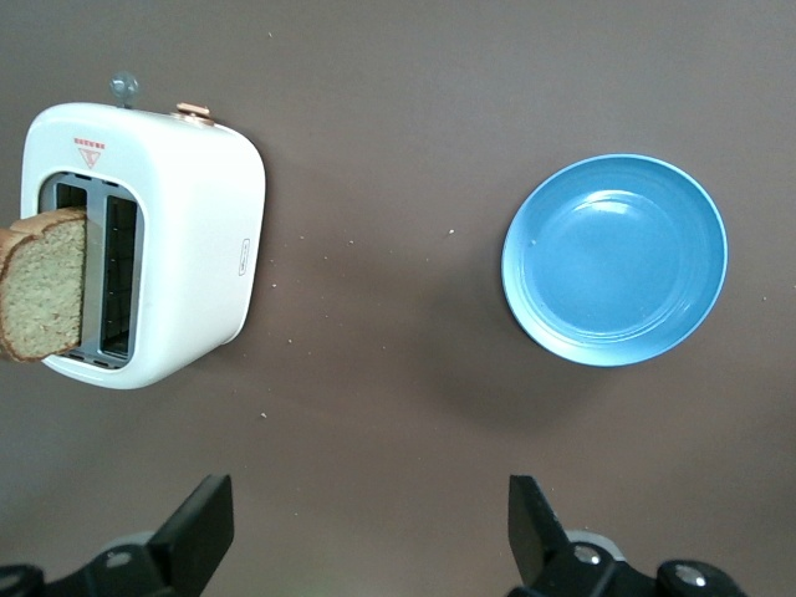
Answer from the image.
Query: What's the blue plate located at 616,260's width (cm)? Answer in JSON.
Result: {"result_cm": 19.9}
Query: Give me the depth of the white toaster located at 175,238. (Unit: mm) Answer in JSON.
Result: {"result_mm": 362}
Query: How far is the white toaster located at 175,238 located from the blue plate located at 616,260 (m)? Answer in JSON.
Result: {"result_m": 0.388}
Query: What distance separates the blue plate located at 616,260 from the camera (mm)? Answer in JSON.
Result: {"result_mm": 460}
